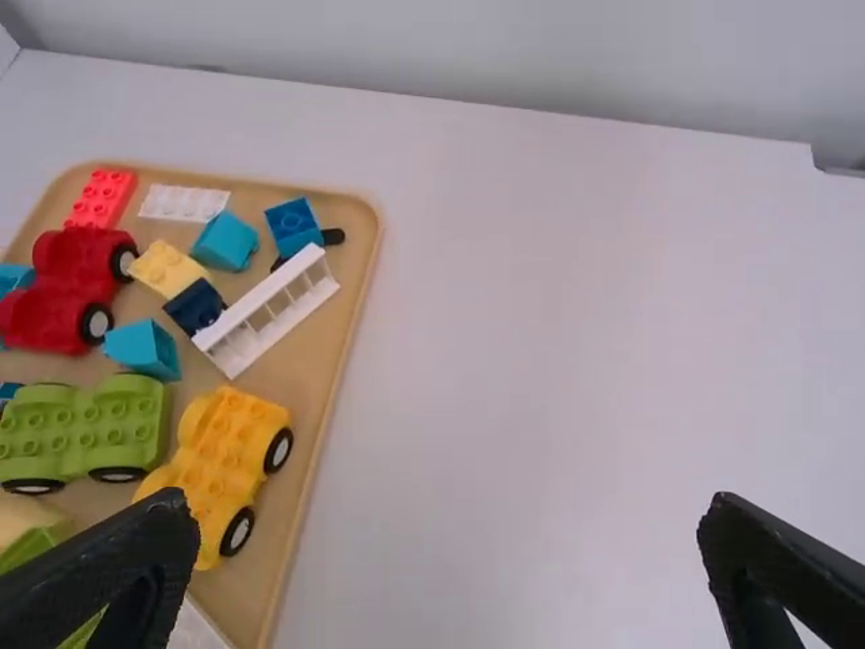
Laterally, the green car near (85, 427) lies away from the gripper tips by 213 mm left.
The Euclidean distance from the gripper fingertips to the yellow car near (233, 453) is 243 mm.
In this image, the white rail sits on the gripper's left.
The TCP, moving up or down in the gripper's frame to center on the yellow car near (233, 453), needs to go 124 mm down.
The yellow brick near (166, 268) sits 336 mm from the gripper's fingertips.
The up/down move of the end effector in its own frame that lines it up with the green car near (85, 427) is 116 mm down.
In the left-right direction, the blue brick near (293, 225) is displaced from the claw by 108 mm left.
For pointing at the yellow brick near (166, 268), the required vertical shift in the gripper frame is down.
